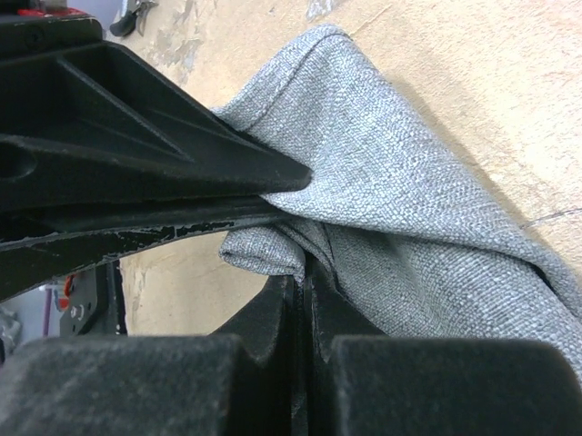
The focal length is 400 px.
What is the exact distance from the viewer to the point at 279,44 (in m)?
0.208

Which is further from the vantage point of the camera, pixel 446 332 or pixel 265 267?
pixel 265 267

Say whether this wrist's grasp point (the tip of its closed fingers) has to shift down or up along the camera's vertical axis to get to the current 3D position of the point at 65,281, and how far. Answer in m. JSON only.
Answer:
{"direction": "down", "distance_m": 0.043}

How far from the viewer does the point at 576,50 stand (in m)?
0.103

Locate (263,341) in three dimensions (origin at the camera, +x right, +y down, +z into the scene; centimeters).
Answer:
(-0.5, 2.3, 7.3)

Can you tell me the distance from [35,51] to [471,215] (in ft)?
0.401

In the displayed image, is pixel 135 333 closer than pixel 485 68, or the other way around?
pixel 485 68

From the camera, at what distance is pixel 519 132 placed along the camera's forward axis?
0.364ft

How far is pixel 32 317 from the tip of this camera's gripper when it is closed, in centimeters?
47.7

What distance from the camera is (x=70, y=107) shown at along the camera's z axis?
0.116 metres

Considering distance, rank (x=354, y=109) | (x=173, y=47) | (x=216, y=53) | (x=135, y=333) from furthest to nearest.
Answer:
(x=173, y=47) → (x=135, y=333) → (x=216, y=53) → (x=354, y=109)

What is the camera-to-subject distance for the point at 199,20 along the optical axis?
0.290 meters

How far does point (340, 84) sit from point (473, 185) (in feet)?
0.161

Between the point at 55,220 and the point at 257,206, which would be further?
the point at 257,206

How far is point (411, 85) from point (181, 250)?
171 mm

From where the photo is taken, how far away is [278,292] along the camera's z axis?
105mm

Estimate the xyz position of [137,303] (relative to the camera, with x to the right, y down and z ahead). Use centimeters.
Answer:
(-11.1, 6.2, 28.8)

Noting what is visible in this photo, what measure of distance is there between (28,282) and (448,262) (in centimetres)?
10.6

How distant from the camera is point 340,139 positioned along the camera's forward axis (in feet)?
0.382

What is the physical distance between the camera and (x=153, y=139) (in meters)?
0.113

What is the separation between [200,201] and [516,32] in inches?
4.20

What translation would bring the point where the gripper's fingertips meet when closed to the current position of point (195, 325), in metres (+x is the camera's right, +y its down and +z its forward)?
(-0.058, 0.043, 0.075)

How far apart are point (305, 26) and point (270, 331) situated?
16.4 centimetres

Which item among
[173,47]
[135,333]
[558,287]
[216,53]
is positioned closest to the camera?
[558,287]

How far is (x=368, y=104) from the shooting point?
4.42 inches

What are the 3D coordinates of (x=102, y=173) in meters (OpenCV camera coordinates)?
(-0.044, -0.011, 0.094)

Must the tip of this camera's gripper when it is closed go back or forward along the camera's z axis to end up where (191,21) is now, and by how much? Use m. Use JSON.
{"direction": "forward", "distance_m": 0.149}
